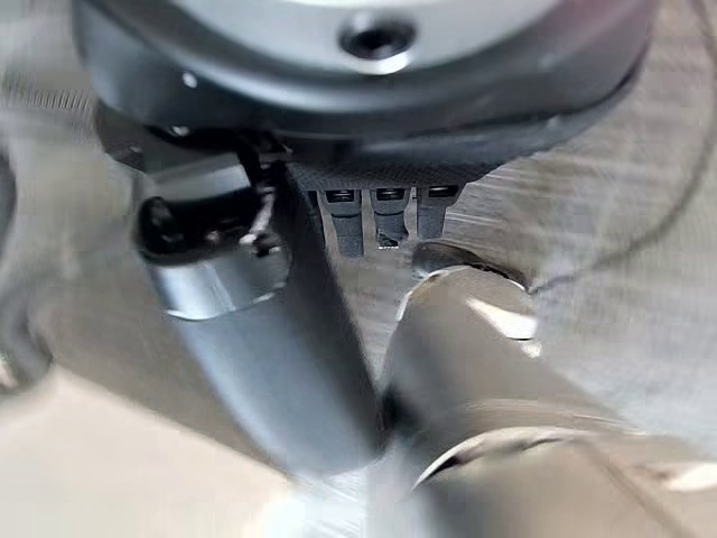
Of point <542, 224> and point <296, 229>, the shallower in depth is point <296, 229>.
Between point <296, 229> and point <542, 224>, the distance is 58.2 centimetres.
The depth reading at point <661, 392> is 54.5 centimetres.
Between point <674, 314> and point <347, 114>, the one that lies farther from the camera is point <674, 314>.
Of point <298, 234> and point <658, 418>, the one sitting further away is point <658, 418>.
